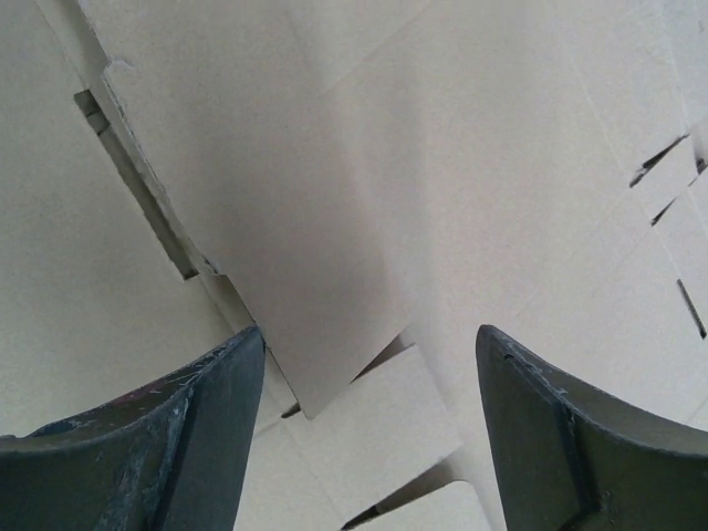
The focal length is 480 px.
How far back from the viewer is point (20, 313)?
0.138m

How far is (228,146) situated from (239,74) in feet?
0.072

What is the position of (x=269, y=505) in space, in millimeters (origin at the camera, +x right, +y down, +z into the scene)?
(-31, 88, 177)

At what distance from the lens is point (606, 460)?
0.207 ft

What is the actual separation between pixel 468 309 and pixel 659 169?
0.135 meters

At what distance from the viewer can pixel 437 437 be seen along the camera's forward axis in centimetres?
20.6

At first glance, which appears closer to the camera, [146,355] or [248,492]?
[146,355]

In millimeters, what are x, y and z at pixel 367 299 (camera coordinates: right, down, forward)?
(5, 13, 180)

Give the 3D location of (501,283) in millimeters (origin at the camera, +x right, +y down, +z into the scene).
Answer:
(65, 8, 207)

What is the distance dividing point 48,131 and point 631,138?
0.785ft

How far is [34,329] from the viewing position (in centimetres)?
13.9

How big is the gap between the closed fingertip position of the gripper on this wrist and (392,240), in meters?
0.046

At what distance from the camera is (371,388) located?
0.188m

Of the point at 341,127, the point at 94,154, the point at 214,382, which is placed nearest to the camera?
the point at 214,382

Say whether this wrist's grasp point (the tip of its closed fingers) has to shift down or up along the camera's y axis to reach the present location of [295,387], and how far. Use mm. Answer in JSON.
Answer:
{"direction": "down", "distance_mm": 23}

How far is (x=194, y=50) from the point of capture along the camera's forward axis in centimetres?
14.2

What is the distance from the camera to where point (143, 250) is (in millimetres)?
146

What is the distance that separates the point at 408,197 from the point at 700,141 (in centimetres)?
18.8

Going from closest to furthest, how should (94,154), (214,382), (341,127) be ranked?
(214,382)
(94,154)
(341,127)

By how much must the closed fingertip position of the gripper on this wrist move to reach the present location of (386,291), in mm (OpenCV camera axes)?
(7, -12, 35)

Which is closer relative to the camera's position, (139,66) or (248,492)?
(139,66)

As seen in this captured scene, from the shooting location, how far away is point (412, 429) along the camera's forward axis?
200 millimetres

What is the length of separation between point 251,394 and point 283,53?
0.344 ft

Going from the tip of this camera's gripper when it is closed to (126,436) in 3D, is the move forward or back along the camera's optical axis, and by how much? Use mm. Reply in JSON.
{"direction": "back", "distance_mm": 79}

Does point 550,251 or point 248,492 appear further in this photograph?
point 550,251

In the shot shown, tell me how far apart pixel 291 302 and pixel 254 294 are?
13mm

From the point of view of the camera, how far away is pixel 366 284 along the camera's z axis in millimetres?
180
